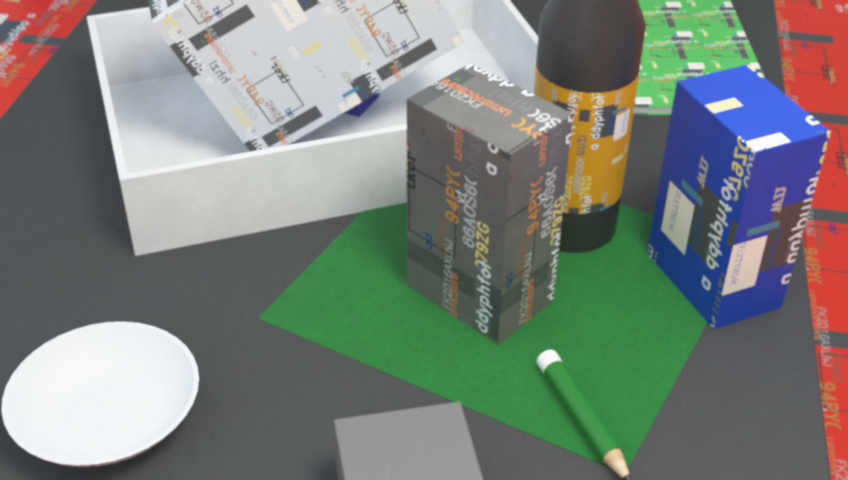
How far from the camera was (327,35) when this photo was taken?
933 mm

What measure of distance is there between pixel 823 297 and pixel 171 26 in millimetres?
1263

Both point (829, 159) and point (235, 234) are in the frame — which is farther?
point (829, 159)

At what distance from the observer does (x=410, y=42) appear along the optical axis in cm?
95.9

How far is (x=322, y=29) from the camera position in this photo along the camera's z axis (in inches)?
36.57

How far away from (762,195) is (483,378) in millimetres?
228

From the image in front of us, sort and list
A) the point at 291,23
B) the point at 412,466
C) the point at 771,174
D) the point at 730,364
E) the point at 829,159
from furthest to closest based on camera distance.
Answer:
the point at 829,159 > the point at 291,23 > the point at 730,364 > the point at 771,174 > the point at 412,466

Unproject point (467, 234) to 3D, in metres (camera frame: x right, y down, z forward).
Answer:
(0.030, -0.004, 0.798)

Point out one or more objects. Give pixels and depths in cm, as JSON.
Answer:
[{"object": "box", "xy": [734, 193], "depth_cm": 77.9}]

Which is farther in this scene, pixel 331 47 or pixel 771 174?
pixel 331 47

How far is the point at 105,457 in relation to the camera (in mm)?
746

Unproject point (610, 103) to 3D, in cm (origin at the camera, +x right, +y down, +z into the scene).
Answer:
(13.4, -9.8, 82.7)

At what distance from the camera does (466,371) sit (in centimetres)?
81.6

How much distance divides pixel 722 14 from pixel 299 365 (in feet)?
2.08

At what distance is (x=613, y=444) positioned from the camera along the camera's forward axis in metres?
0.75

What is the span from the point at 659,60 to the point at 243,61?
1.395 feet

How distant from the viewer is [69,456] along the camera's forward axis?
2.440 feet

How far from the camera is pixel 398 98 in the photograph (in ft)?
3.55
